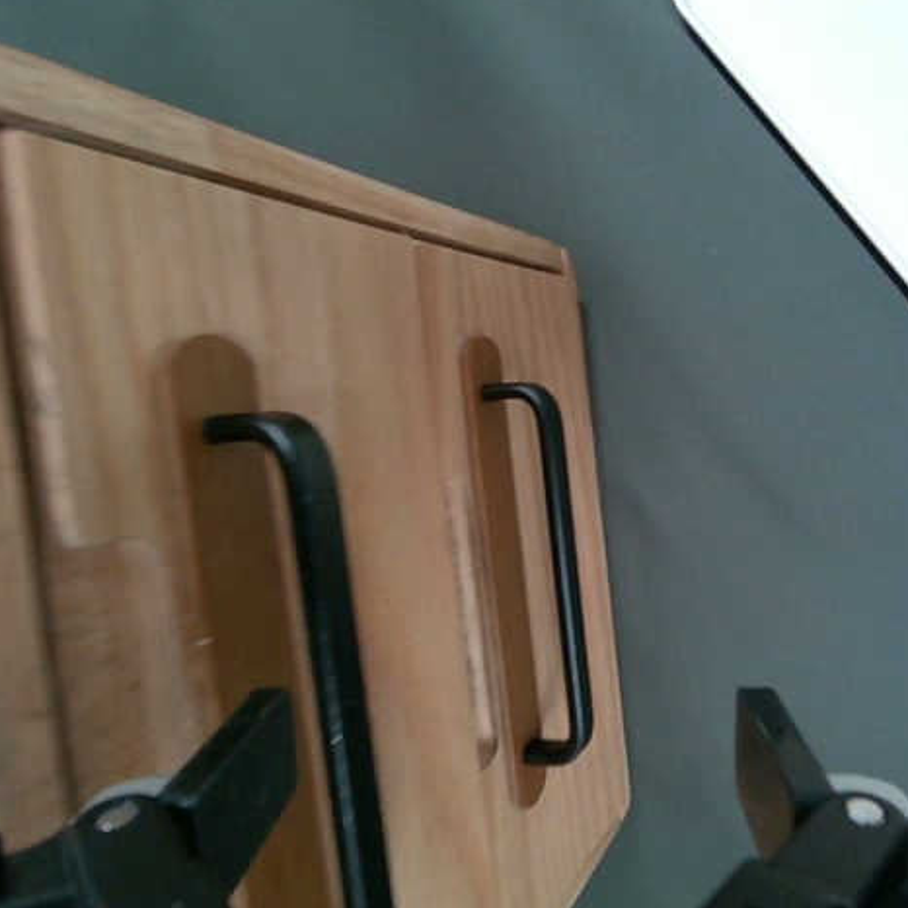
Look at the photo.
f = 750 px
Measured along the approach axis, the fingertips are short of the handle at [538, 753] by 17 cm.
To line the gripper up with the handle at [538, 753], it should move 0 cm to the right and 11 cm down.
